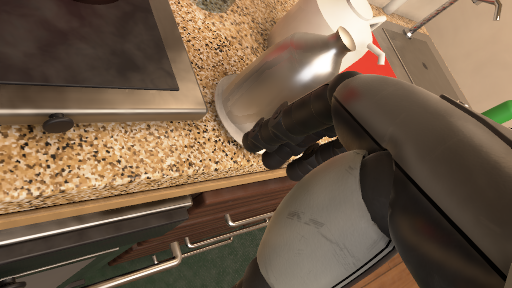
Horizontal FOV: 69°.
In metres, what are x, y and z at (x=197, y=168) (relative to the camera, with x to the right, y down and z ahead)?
(-0.094, 0.039, 0.602)

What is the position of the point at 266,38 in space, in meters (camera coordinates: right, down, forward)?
(0.025, -0.255, 0.907)

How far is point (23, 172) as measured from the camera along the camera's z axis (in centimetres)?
44.0

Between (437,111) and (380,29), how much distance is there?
58.36 inches

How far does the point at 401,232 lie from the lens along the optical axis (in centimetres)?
6.6

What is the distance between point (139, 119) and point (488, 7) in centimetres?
237.7

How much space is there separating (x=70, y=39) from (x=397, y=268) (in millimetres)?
2409

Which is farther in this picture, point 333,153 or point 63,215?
point 63,215

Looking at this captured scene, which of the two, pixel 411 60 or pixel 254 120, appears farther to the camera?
pixel 411 60

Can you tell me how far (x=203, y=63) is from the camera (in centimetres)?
72.4

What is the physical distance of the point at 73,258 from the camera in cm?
65.6

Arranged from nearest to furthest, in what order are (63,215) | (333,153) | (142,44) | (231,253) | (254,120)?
(333,153), (63,215), (142,44), (254,120), (231,253)

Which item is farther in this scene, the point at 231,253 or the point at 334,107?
the point at 231,253

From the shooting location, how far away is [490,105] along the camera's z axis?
222.5 centimetres

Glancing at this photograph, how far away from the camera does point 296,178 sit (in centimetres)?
18.9

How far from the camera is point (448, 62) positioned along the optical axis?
2.375m

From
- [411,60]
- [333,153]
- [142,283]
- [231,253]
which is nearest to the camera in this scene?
[333,153]

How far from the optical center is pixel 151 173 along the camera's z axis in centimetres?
54.5

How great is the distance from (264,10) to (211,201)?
1.643 feet

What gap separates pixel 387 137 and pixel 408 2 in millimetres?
1762

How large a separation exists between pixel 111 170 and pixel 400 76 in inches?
44.19

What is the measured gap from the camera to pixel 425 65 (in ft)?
5.078

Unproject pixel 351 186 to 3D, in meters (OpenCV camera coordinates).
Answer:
(0.019, 0.009, 0.075)
